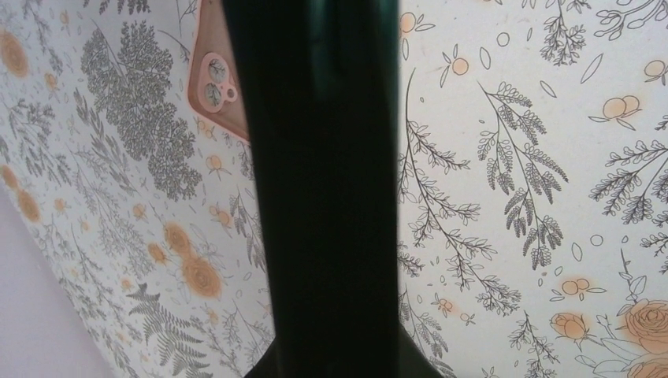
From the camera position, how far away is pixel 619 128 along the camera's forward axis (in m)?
0.161

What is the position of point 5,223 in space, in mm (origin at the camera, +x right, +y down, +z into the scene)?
(-407, 43, 416)

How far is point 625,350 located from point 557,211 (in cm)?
9.2

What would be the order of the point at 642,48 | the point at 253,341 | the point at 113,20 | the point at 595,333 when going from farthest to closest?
the point at 253,341 > the point at 113,20 > the point at 595,333 > the point at 642,48

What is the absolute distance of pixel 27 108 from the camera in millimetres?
344

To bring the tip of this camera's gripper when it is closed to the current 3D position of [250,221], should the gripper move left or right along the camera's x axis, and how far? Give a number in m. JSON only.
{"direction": "left", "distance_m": 0.070}

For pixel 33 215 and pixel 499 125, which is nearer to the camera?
pixel 499 125

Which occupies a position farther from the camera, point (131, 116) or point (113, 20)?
point (131, 116)

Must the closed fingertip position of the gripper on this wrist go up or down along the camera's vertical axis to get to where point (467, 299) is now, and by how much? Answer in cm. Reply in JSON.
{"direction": "down", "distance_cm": 3.8}

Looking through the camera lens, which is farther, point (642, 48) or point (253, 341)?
point (253, 341)

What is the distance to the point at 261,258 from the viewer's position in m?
0.282

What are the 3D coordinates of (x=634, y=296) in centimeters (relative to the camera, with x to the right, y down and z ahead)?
(16.1, 5.8, 18.1)

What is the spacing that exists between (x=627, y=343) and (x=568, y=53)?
164mm

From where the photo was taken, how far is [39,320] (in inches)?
16.57

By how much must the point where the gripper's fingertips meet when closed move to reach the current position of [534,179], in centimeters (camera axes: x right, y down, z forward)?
(10.5, -3.9, 8.7)

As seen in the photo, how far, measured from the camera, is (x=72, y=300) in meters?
0.440

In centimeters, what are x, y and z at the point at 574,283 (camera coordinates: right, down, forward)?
(13.5, 5.4, 19.1)

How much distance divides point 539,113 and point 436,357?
179 mm

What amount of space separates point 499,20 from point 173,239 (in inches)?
12.07

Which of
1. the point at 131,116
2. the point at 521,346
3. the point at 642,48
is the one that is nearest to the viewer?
the point at 642,48

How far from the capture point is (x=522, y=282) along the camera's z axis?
20.2 centimetres

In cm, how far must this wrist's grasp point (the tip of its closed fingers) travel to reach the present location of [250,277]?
21.6

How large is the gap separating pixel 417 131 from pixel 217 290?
0.774 feet

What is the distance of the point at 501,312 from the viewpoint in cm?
21.4

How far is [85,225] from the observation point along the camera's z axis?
0.372 meters

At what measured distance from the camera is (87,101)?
12.02 inches
